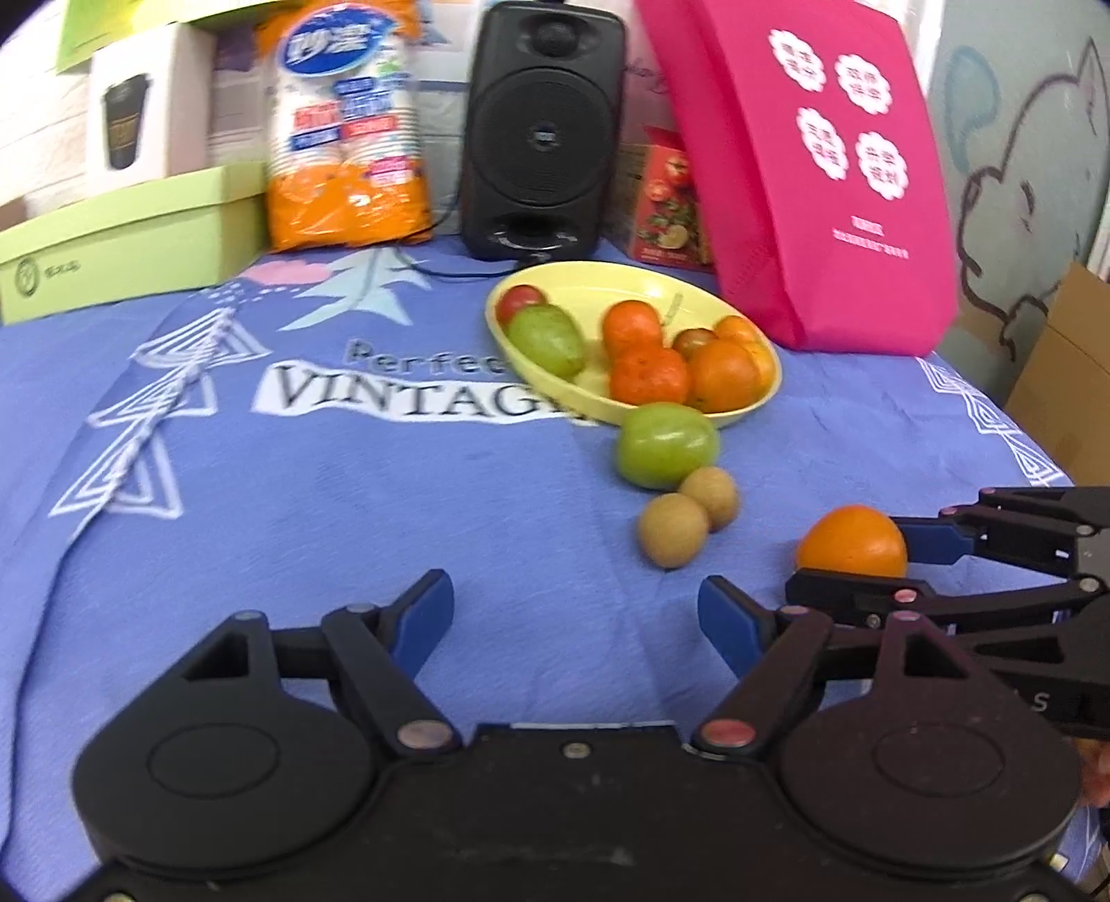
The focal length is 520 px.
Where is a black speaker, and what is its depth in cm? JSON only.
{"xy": [549, 64], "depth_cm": 31.5}
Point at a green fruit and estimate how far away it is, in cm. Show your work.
Pixel: (664, 443)
Edges: (619, 436), (717, 458)
Size in pixels = sqrt((717 - 619)^2 + (458 - 436)^2) = 100 px
Actual size: about 4.2 cm
Distance = focal length * actual size / size in pixels = 520 * 4.2 / 100 = 21.8 cm
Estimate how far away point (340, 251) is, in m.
0.384
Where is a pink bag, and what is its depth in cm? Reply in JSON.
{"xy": [799, 105], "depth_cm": 34.4}
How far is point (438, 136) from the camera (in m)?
0.436
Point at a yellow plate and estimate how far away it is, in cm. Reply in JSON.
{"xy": [583, 289], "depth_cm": 36.8}
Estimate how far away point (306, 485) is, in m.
0.183
